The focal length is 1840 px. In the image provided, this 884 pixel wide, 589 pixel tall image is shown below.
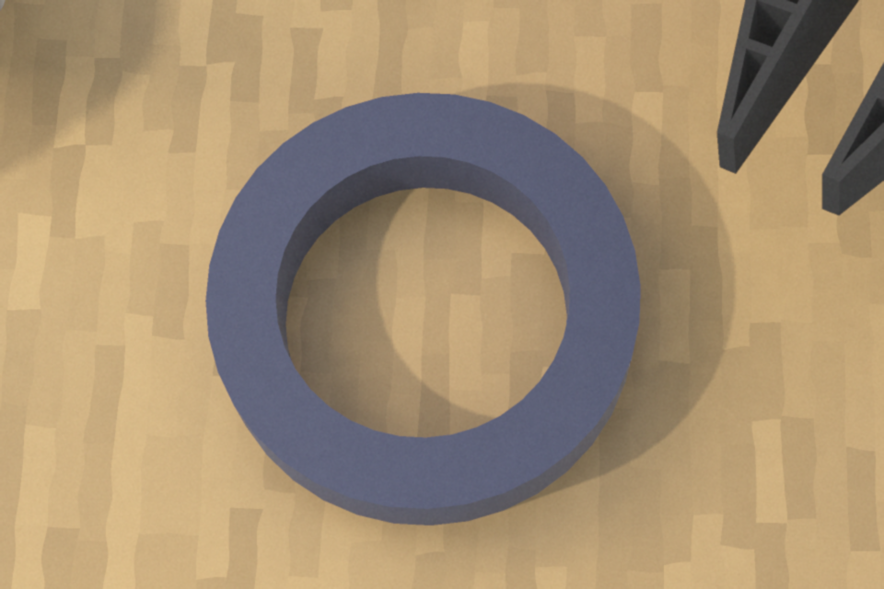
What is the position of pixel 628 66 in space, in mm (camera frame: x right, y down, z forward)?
(52, -64, 518)

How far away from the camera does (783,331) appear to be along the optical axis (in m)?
0.494

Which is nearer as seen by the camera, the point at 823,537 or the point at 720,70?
the point at 823,537

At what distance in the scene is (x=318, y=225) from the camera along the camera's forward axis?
0.499m

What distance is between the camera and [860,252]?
500 millimetres

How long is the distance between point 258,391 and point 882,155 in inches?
6.92

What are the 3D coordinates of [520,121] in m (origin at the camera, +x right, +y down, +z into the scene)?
(0.021, -0.046, 0.489)

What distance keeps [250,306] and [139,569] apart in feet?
0.246

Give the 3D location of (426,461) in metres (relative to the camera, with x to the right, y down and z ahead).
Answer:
(-0.004, 0.042, 0.462)

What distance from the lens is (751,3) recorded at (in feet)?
1.258

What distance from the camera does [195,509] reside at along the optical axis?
0.485m

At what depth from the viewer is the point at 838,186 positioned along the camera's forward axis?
365mm

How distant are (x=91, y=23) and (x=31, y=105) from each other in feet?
0.097

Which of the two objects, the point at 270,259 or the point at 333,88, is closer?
the point at 270,259

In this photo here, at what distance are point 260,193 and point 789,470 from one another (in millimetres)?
157

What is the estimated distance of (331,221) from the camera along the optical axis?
50.5 centimetres

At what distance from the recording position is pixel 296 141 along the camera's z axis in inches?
19.25

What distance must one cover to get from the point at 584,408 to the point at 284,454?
0.076m

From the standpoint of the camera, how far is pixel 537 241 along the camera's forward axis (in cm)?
50.4

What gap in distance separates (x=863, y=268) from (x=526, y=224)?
0.302 ft

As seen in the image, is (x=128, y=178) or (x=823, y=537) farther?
(x=128, y=178)
